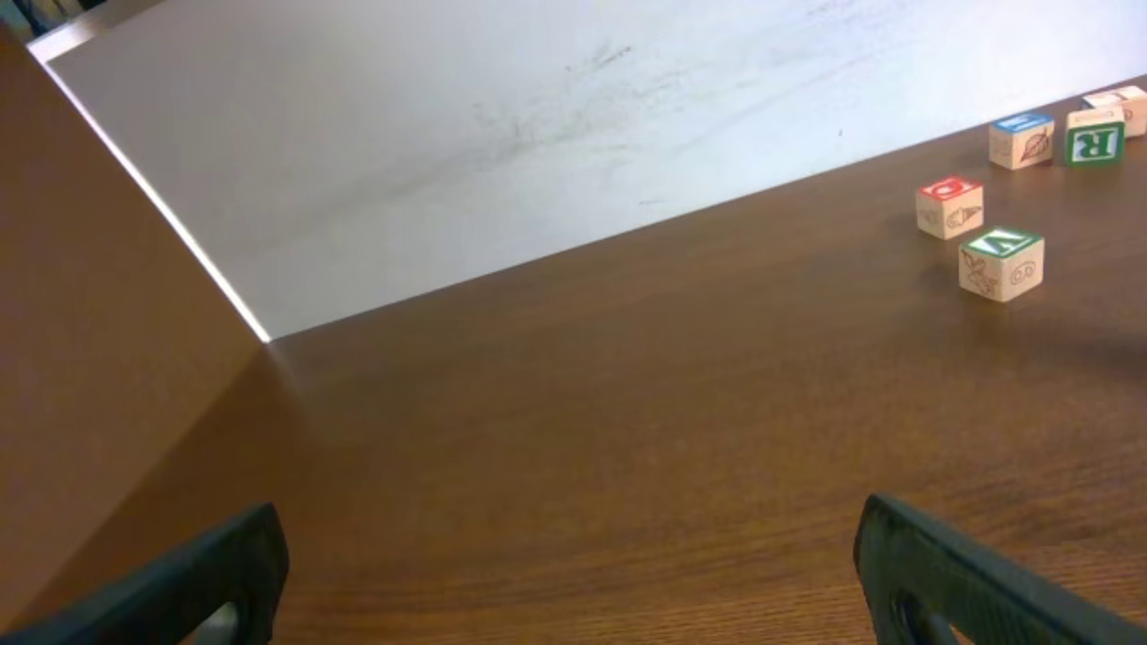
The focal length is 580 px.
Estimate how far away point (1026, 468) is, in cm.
25.0
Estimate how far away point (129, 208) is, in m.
0.631
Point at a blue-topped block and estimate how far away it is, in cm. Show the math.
Location: (1022, 138)
Edges: (1019, 169), (1022, 116)
Size in the image = √((1022 - 1019)² + (169 - 116)²) = 53 px
Real size ≈ 4.1 cm
Distance = focal length · real size / size in the image = 580 · 4.1 / 53 = 44.9 cm
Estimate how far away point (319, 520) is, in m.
0.398
